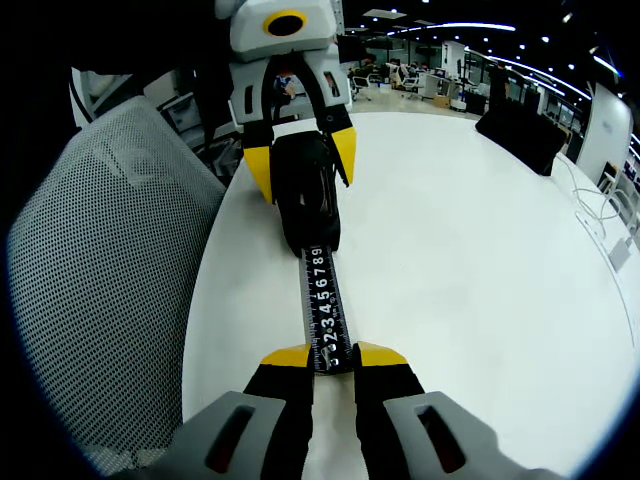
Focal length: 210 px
Operator: From the camera's viewpoint, is pixel (x=362, y=99) closer in than pixel (x=467, y=120)? (Y/N)
Robot: N
Operator: Tell me the distance between pixel (x=201, y=208) and pixel (x=251, y=117). Reply in plain English.
Robot: Looks like 14.3 centimetres.
Operator: Say the depth of pixel (x=239, y=256). Reply in plain English.
Robot: I'd say 18.4 centimetres.
Operator: depth of pixel (x=251, y=117)
Reply in plain English.
Robot: Maybe 13.6 centimetres.
